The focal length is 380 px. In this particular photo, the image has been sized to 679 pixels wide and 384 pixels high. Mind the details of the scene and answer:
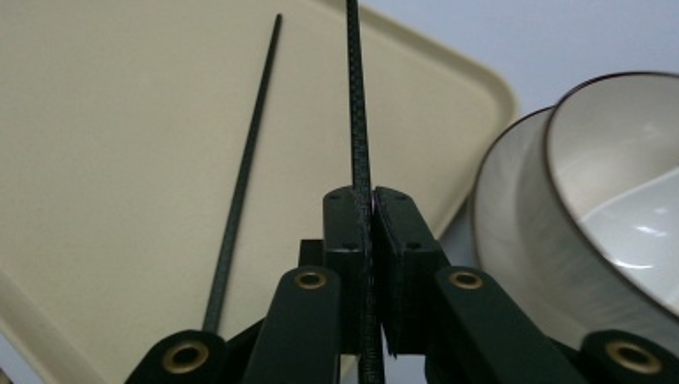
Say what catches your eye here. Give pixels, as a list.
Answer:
- held chopstick [357,117]

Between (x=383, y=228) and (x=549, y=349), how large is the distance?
41 mm

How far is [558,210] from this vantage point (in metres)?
0.119

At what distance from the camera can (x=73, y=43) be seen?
0.801ft

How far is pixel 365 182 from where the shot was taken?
111 mm

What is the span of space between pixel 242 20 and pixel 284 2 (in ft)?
0.121

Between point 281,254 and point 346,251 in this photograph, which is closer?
point 346,251

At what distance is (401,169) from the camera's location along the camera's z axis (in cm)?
20.5

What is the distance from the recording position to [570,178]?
0.169m

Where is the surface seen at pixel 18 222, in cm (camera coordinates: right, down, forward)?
(-15.1, 1.5, 17.5)

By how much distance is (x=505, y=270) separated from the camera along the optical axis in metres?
0.153

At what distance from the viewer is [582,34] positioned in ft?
0.941

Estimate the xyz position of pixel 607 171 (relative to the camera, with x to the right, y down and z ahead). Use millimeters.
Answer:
(117, -9, 169)

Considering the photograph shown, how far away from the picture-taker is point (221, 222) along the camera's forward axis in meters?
0.182

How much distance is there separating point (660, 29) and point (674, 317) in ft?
0.966

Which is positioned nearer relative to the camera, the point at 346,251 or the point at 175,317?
the point at 346,251

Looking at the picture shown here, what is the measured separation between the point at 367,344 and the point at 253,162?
0.453ft
